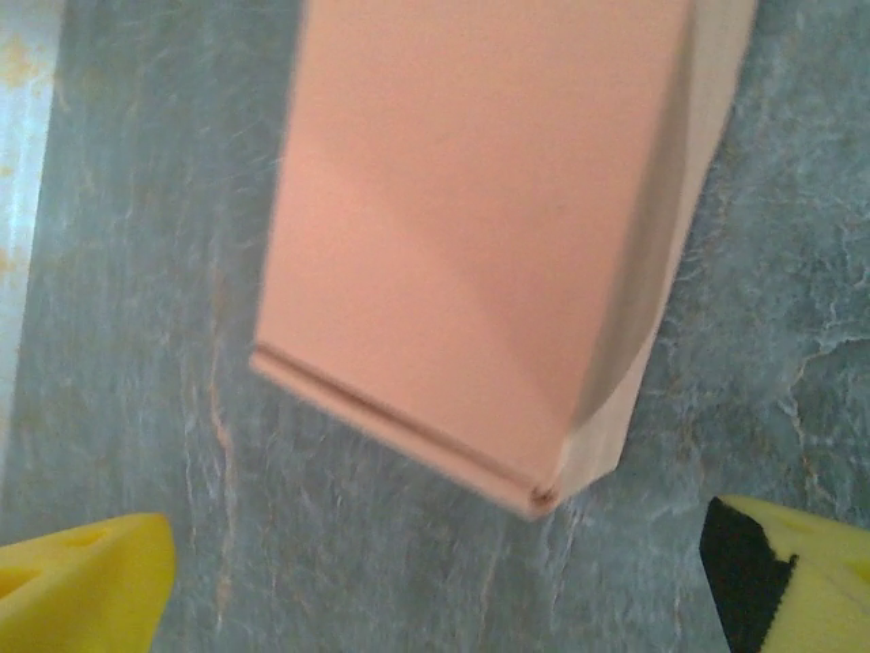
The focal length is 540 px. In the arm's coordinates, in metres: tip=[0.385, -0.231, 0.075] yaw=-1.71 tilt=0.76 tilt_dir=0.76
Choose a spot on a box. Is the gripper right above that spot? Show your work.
Box: pixel (476, 231)
Spot straight below the gripper: (503, 491)
Error right in the image: about -0.005 m
Error up in the image: about 0.055 m
Image right, in the arm's axes = (cos(yaw), sin(yaw)) = (cos(-1.71), sin(-1.71)) = (-0.139, -0.990)
Image up, in the arm's axes = (-sin(yaw), cos(yaw)) = (0.990, -0.139)
Move = error right * image right + error up * image up = -0.005 * (-0.139, -0.990) + 0.055 * (0.990, -0.139) = (0.055, -0.003) m
New position = tip + move = (0.385, -0.231) + (0.055, -0.003) = (0.440, -0.234) m
Length of the move = sqrt(0.055^2 + (-0.003)^2) = 0.055 m
Lined up (within 0.02 m)? 0.055 >= 0.02, so no
